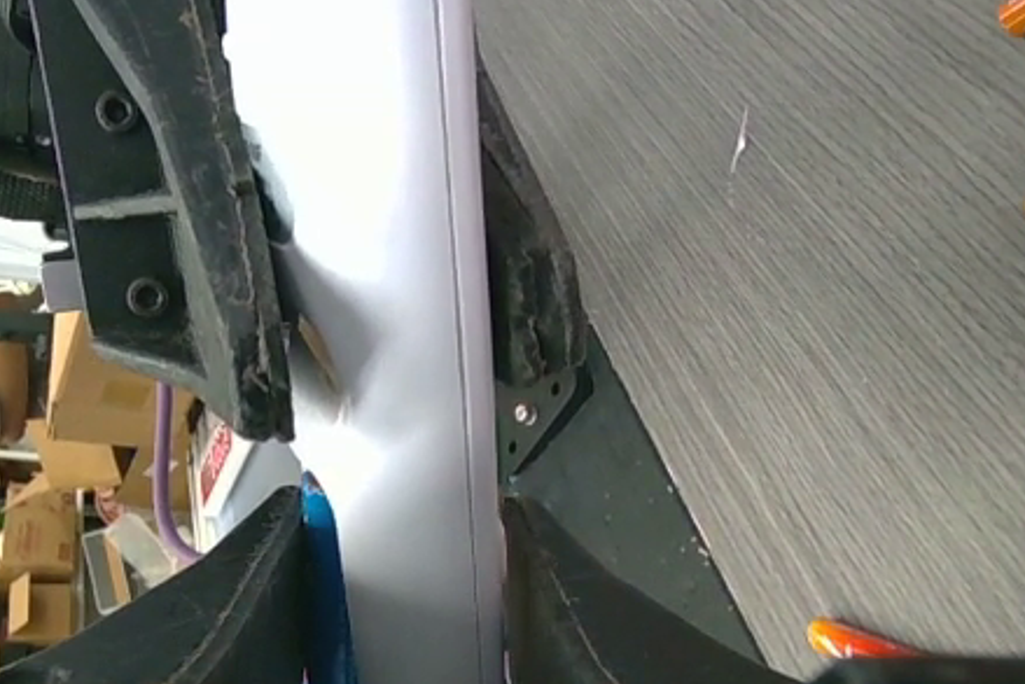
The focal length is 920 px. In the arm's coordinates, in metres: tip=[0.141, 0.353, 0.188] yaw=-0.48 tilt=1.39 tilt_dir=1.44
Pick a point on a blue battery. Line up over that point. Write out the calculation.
Blue battery: at (323, 643)
Going straight down, the gripper lands at: (1022, 572)
Gap right in the image ≈ 0.013 m (as if seen from straight overhead; perspective puts the point's pixel left of the landing spot)
Gap up in the image ≈ -0.023 m
Image right, in the arm's axes = (cos(yaw), sin(yaw)) = (cos(-0.48), sin(-0.48)) = (0.887, -0.462)
Image up, in the arm's axes = (-sin(yaw), cos(yaw)) = (0.462, 0.887)
Move = gap right · image right + gap up · image up = 0.013 · (0.887, -0.462) + (-0.023) · (0.462, 0.887) = (0.001, -0.026) m
Target = tip + move = (0.141, 0.353) + (0.001, -0.026) = (0.142, 0.327) m
Length of the move = √(0.001² + (-0.026)²) = 0.026 m
Lined up to begin with (within 0.02 m)? 0.026 ≥ 0.02, so no
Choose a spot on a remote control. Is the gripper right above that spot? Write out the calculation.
Remote control: at (398, 304)
Going straight down, the gripper lands at: (1022, 572)
Gap right in the image ≈ 0.056 m (as if seen from straight overhead; perspective puts the point's pixel left of the landing spot)
Gap up in the image ≈ 0.008 m
Image right, in the arm's axes = (cos(yaw), sin(yaw)) = (cos(-0.48), sin(-0.48)) = (0.887, -0.462)
Image up, in the arm's axes = (-sin(yaw), cos(yaw)) = (0.462, 0.887)
Move = gap right · image right + gap up · image up = 0.056 · (0.887, -0.462) + 0.008 · (0.462, 0.887) = (0.053, -0.019) m
Target = tip + move = (0.141, 0.353) + (0.053, -0.019) = (0.194, 0.334) m
Length of the move = √(0.053² + (-0.019)²) = 0.056 m
Lined up (within 0.02 m)? 0.056 ≥ 0.02, so no
